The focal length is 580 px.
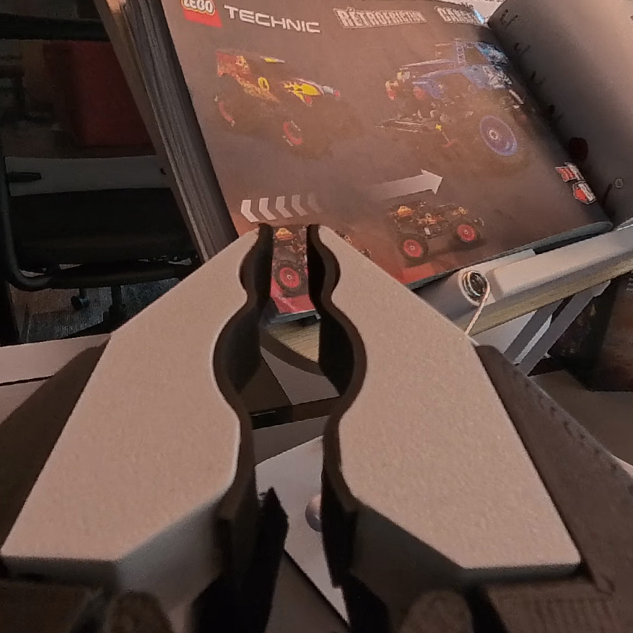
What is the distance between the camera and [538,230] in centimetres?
22.3

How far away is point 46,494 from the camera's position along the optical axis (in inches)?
2.77

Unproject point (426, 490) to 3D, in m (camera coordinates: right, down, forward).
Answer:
(0.013, 0.021, 0.073)

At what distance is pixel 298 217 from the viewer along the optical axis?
18.0cm

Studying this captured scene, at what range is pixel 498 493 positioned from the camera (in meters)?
0.07

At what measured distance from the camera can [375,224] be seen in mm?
194

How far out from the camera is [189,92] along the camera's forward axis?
0.17 m

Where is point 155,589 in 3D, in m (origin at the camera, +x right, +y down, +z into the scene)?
(-0.019, 0.031, 0.067)

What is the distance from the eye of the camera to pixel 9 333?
65.57 inches

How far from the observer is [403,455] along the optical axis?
0.254ft

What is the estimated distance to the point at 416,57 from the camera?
0.24 metres

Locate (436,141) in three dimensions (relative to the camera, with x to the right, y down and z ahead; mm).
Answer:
(44, -68, 221)
